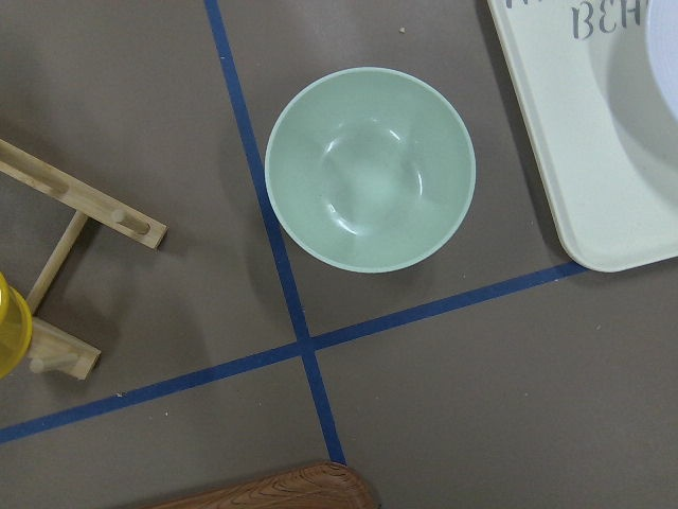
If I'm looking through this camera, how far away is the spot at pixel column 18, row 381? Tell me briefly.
The camera is 0.352 metres from the spot at pixel column 18, row 381.
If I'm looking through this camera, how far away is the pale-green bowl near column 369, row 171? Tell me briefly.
The camera is 0.357 metres from the pale-green bowl near column 369, row 171.
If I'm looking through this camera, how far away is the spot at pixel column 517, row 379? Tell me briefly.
The camera is 0.356 metres from the spot at pixel column 517, row 379.
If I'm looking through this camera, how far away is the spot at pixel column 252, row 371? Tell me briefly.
The camera is 0.355 metres from the spot at pixel column 252, row 371.
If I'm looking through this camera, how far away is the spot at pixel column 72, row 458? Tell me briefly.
The camera is 0.347 metres from the spot at pixel column 72, row 458.
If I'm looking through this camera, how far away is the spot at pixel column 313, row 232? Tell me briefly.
The camera is 0.330 metres from the spot at pixel column 313, row 232.
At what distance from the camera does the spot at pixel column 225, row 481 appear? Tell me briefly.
It's roughly 0.346 metres from the lens.
